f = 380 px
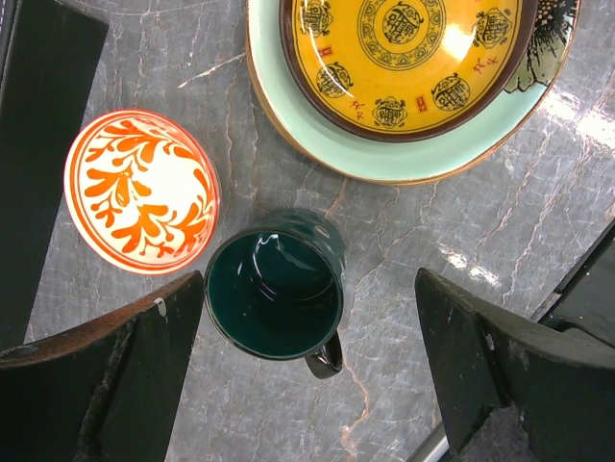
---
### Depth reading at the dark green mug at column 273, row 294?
That's 0.314 m.

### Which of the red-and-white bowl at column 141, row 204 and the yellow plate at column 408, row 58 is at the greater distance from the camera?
The red-and-white bowl, I'd say.

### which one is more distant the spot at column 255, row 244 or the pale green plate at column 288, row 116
the spot at column 255, row 244

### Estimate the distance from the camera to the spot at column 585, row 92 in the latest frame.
Depth: 0.254 m.

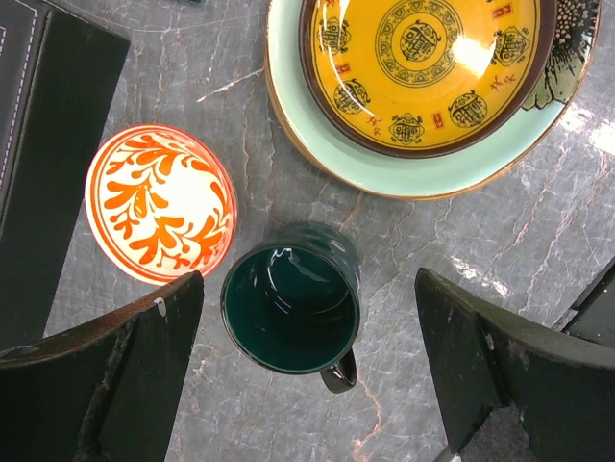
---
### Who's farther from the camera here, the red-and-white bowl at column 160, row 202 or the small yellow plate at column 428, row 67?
I'd go with the red-and-white bowl.

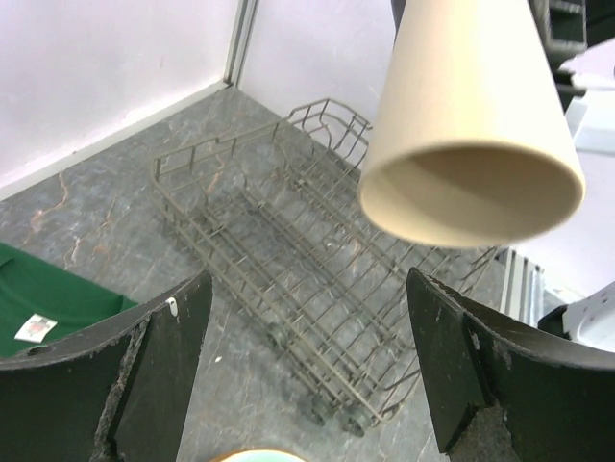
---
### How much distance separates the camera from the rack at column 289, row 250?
Roughly 0.599 m from the viewpoint.

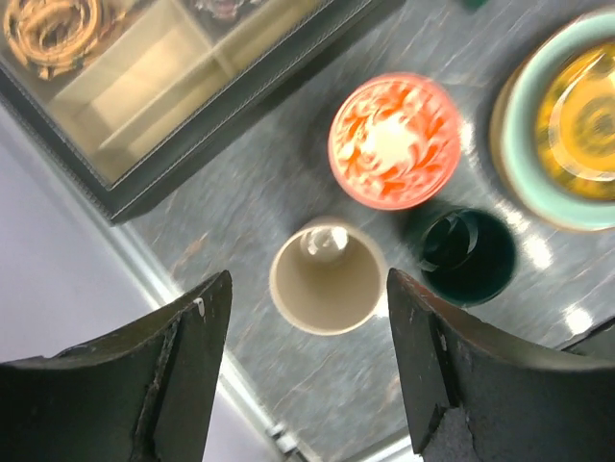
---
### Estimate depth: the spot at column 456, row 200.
Approximately 0.398 m.

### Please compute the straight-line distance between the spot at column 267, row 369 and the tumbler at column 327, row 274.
Close to 0.152 m.

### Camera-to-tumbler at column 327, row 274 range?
Approximately 0.381 m.

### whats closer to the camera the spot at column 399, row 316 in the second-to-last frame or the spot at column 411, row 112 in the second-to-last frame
The spot at column 411, row 112 in the second-to-last frame.

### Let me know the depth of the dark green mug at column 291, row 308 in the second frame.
Looks like 0.316 m.

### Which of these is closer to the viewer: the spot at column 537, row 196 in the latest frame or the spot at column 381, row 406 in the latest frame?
The spot at column 537, row 196 in the latest frame.

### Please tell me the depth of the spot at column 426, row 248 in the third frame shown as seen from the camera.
Approximately 0.719 m.

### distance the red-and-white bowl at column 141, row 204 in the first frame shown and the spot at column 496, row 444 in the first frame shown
About 0.291 m, straight-line.

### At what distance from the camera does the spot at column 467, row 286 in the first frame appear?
It's 0.299 m away.

